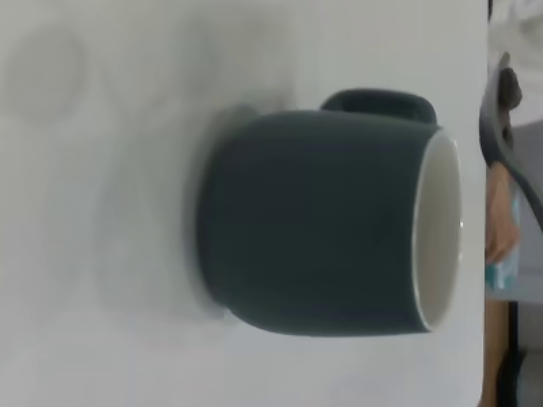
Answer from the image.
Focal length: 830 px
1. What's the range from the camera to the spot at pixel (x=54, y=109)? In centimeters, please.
25.8cm
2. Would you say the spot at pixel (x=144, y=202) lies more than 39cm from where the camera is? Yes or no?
No
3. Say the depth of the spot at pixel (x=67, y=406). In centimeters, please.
26.9cm
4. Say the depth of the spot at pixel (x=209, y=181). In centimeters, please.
33.2cm
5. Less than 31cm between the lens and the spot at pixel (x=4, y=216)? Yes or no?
Yes
